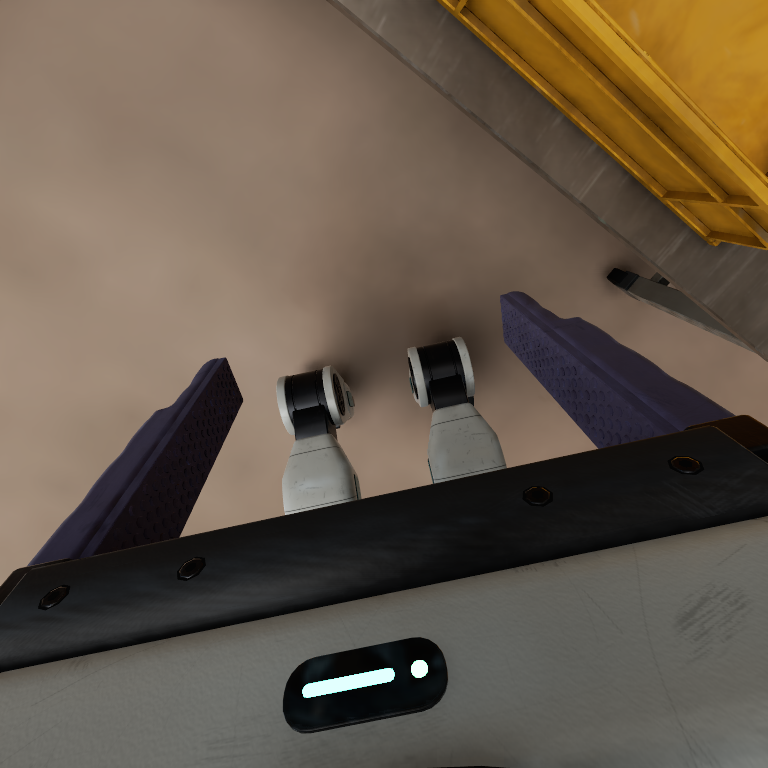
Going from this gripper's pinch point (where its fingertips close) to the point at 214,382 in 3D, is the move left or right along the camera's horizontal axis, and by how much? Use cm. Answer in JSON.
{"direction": "left", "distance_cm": 6.3}

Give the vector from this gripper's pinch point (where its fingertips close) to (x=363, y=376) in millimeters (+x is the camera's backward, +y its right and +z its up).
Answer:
(-1084, -52, 6)

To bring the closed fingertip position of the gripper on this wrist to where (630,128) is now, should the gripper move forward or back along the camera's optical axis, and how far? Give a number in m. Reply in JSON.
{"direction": "forward", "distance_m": 0.182}

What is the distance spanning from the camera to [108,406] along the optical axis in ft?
4.197

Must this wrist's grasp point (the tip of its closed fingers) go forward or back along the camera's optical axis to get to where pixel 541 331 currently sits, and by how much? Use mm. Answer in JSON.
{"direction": "back", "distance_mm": 51}

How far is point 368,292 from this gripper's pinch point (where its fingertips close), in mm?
1003

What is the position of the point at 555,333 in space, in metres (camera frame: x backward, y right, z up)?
(-0.151, 0.059, 0.017)

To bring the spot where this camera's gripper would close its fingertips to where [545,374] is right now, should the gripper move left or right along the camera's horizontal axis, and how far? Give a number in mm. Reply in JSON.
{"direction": "right", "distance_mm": 67}

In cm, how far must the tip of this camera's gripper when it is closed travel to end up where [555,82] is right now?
36.3

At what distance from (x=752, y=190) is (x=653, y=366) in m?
0.335

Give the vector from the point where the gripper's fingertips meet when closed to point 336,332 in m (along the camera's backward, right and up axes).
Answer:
(-1.019, -0.125, 0.128)

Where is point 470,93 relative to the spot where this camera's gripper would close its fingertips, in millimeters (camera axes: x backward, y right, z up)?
(-211, 90, 261)

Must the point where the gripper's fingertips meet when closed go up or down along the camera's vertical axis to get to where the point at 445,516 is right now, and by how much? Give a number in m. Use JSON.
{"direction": "down", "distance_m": 0.038}

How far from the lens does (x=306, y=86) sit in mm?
971

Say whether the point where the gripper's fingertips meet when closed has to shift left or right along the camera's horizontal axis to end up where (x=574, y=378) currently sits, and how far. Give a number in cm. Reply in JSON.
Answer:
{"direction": "right", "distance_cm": 6.7}

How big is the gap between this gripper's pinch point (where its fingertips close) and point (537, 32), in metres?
0.322

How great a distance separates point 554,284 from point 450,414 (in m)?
0.652

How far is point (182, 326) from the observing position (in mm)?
1190

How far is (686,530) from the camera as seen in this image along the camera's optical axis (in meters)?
0.062

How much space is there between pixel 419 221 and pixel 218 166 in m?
0.495
